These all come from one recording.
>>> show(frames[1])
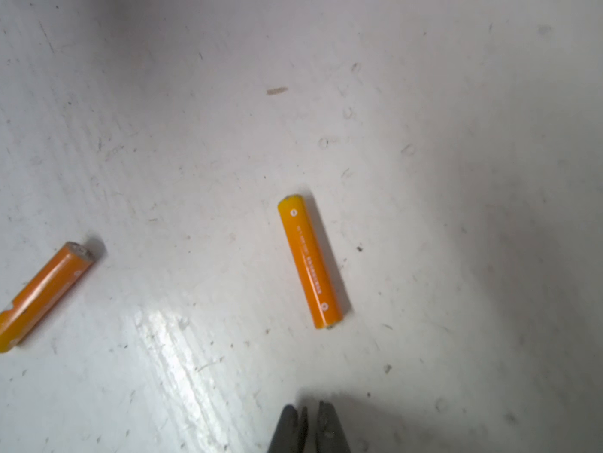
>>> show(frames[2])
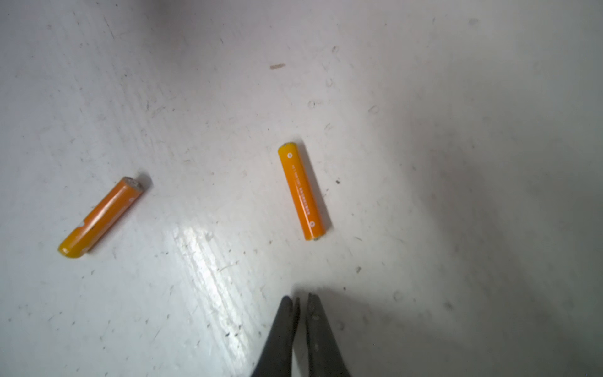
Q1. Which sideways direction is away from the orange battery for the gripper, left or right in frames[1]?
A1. right

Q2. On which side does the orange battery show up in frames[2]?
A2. left

